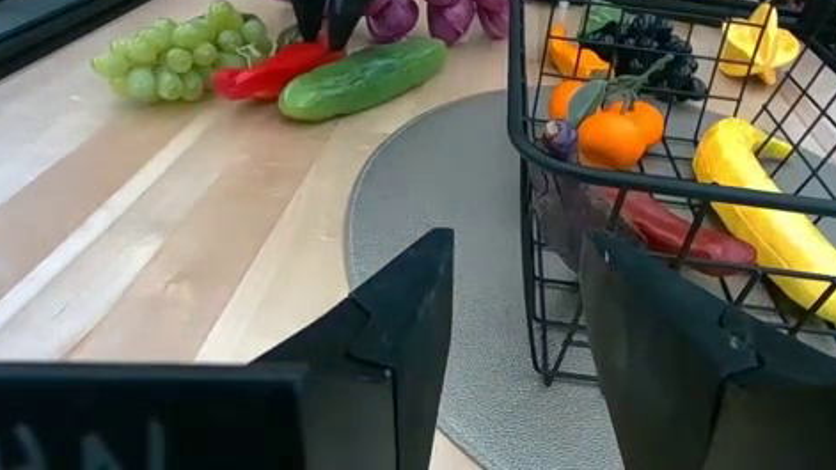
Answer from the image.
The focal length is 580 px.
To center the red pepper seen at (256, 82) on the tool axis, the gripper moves 16.7 cm to the left and 3.9 cm down.
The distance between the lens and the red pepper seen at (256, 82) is 42.0 cm.
